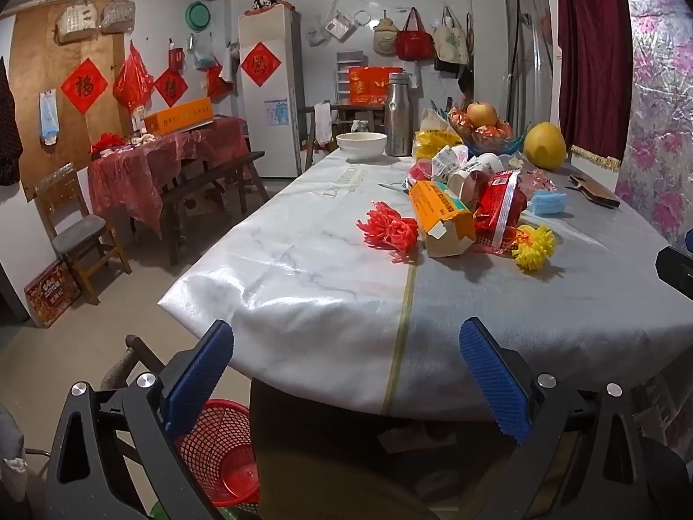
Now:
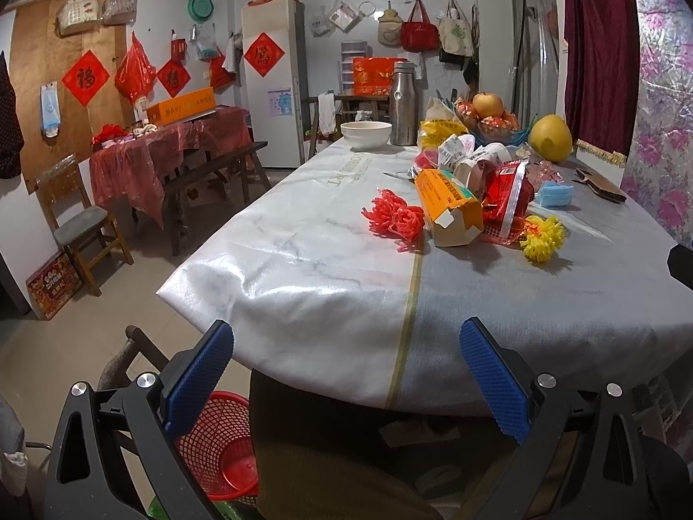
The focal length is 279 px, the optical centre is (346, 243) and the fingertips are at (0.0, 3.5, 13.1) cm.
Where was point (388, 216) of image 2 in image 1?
[383, 228]
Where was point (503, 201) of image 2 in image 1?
[495, 211]
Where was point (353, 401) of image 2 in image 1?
[350, 408]
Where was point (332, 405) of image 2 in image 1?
[331, 412]
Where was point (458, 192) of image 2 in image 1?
[450, 203]
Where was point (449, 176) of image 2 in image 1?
[443, 188]
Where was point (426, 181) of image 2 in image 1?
[419, 193]
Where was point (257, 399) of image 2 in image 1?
[257, 406]
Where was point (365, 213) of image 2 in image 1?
[360, 225]
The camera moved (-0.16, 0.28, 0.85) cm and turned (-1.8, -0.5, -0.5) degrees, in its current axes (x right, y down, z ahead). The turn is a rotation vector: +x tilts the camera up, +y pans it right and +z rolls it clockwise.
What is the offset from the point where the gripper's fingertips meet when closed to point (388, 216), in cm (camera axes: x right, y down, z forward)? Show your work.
In image 1: (383, 228)
Lens distortion: small
With the camera's turn undone = (383, 228) rotated by (1.8, 0.5, 0.5) degrees = (386, 220)
Shift in y = 220 - 216 = 4 px, too small to triangulate
Depth ≈ 29.0 cm
Right of the camera = (x - centre x) × depth / focal length = (388 - 346) × 29.0 / 279 = 4.4 cm
Down from the camera = (y - centre y) × depth / focal length = (216 - 243) × 29.0 / 279 = -2.8 cm
Offset = (right, down, depth) - fingertips = (4.4, -2.8, 29.0) - (0.0, 3.5, 13.1) = (4.4, -6.3, 15.9) cm
If I closed now, would that point be between the fingertips? no
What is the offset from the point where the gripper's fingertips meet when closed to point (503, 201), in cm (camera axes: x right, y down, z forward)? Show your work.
In image 1: (495, 211)
Lens distortion: too large to triangulate
Depth ≈ 28.1 cm
Right of the camera ≈ 17.9 cm
Down from the camera ≈ -4.8 cm
Offset = (right, down, depth) - fingertips = (17.9, -4.8, 28.1) - (0.0, 3.5, 13.1) = (17.9, -8.3, 15.0) cm
If I closed now, would that point be between the fingertips? no
